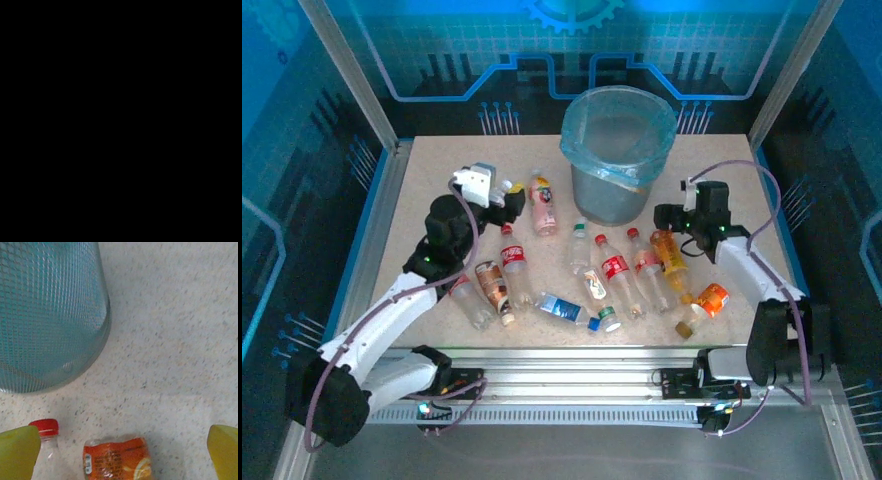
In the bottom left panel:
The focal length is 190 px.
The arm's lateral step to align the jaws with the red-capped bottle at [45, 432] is 2.9 in left.
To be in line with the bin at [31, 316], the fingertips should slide 2.4 in left.
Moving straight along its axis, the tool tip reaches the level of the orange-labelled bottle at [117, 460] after 1.4 in.
